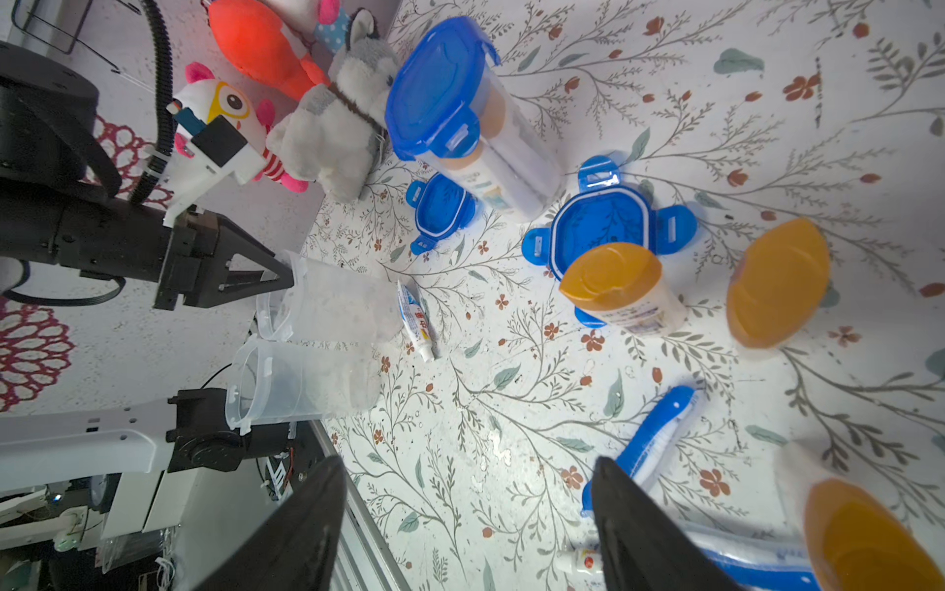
To bring the fingertips to the bottle at (615, 284), the gripper must move 2.4 inches right, 1.0 inches up and 2.6 inches forward.
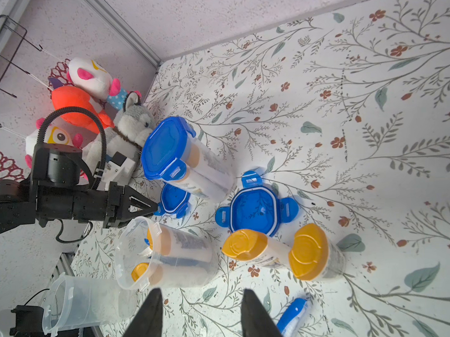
To bring the fingertips to the toothbrush, the gripper must move 4.0 inches right, 6.0 inches down and 3.5 inches forward.
